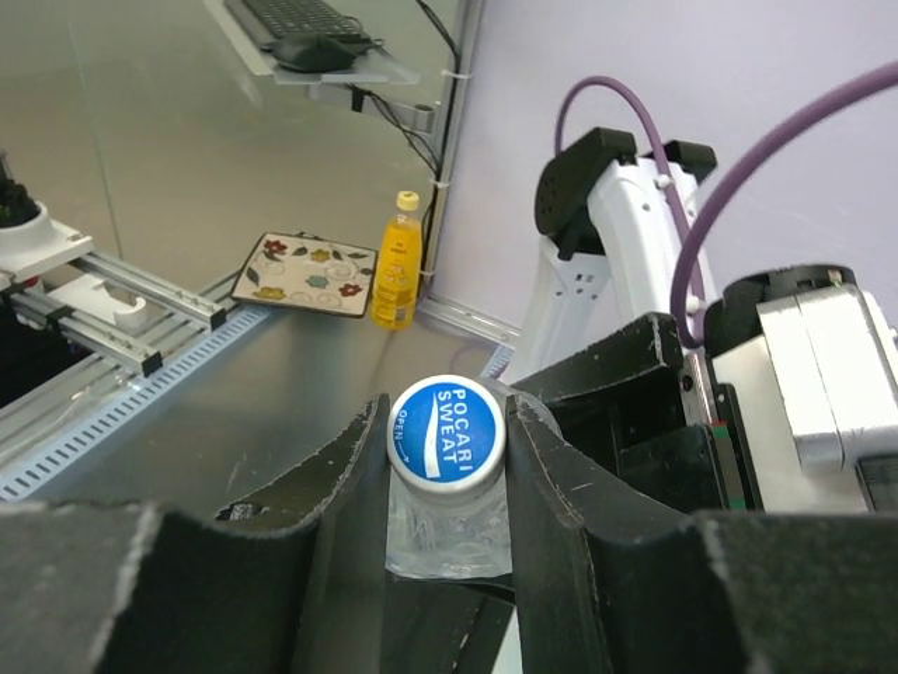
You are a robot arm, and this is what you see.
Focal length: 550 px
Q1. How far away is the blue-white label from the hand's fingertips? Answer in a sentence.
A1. That's about 18 mm.

